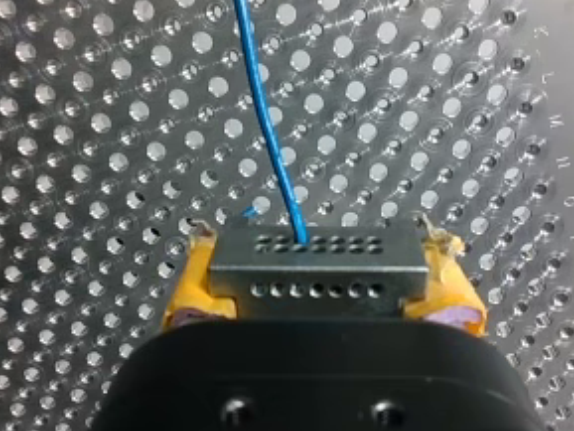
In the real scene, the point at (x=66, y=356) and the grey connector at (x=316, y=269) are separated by 10.5 in, point to point.
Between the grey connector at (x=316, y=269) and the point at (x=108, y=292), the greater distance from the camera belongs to the point at (x=108, y=292).
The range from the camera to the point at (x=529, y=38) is 10.0 in.
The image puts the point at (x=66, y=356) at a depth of 13.4 in.
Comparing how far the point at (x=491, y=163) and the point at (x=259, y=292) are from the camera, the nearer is the point at (x=259, y=292).
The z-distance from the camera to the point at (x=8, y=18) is 10.9 in.
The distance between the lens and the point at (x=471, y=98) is 10.5 in.
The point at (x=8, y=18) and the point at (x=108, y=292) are 5.6 in apart.
